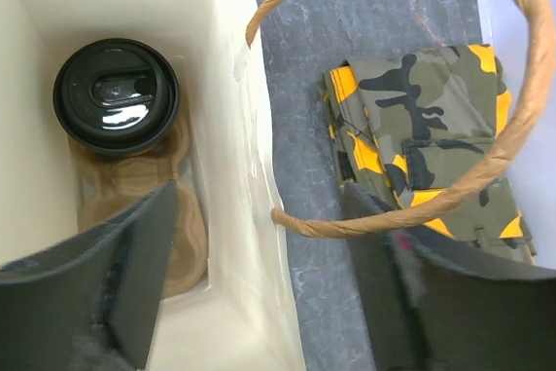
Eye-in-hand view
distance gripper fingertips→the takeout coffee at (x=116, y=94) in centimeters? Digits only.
16.1
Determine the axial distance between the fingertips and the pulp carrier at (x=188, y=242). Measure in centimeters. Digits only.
7.7
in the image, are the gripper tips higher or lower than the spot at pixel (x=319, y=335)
higher
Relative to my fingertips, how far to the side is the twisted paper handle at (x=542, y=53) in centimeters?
right 5.4
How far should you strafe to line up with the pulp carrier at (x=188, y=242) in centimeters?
left 6.9
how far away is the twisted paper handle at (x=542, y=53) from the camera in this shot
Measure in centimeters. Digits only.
7.1
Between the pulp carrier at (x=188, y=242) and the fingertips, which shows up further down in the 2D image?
the pulp carrier at (x=188, y=242)
